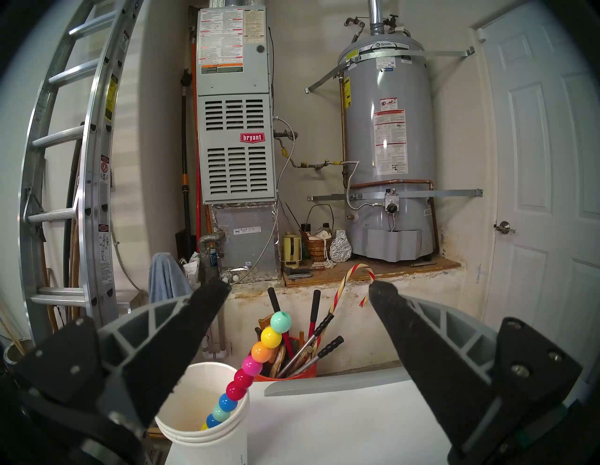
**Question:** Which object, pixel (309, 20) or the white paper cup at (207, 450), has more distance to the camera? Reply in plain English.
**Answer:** Looking at pixel (309, 20) and the white paper cup at (207, 450), the one further back is pixel (309, 20).

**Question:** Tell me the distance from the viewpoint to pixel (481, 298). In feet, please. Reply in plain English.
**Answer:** The distance between the camera and pixel (481, 298) comes out to 4.0 feet.

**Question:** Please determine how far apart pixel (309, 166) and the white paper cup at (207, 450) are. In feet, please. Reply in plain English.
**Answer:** A straight line from pixel (309, 166) to the white paper cup at (207, 450) would be 5.7 feet long.

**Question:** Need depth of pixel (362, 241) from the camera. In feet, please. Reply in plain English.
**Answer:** Pixel (362, 241) has a depth from the camera of 4.9 feet.

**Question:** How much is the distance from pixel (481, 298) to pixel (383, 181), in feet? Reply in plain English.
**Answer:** The segment joining pixel (481, 298) and pixel (383, 181) has a length of 3.0 feet.

